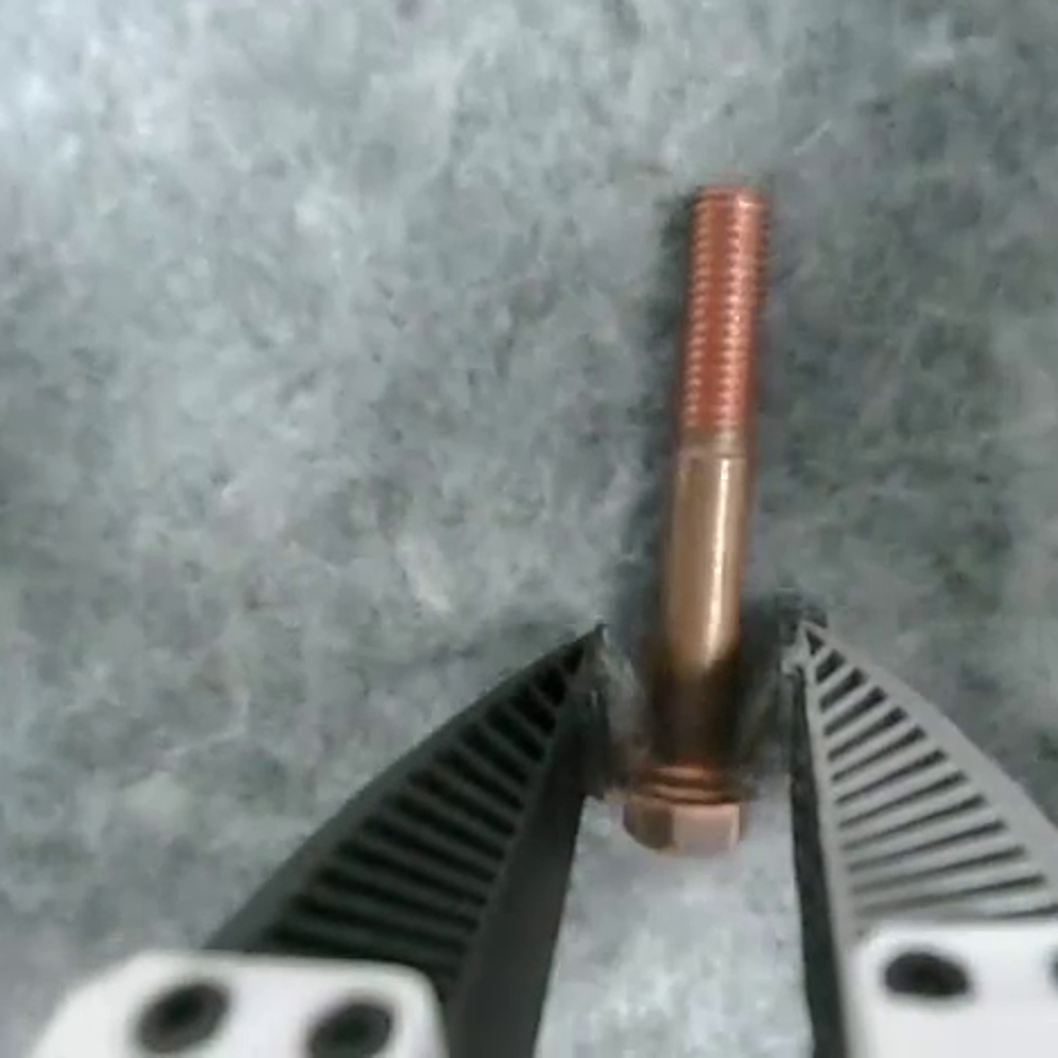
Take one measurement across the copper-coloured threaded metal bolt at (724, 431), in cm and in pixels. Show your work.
True size ≈ 7.3 cm
Edges: (678, 852), (752, 189)
Size in the image = √((752 − 678)² + (852 − 189)²) = 667 px
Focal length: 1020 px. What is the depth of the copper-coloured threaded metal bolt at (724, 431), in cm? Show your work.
Distance = focal length × true size ÷ size in the image = 1020 × 7.3 ÷ 667 = 11.2 cm
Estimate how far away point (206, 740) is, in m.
0.133
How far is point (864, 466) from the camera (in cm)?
11.9
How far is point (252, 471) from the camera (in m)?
0.126
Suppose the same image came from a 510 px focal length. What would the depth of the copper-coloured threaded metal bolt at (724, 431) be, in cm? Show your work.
Distance = focal length × true size ÷ size in the image = 510 × 7.3 ÷ 667 = 5.6 cm
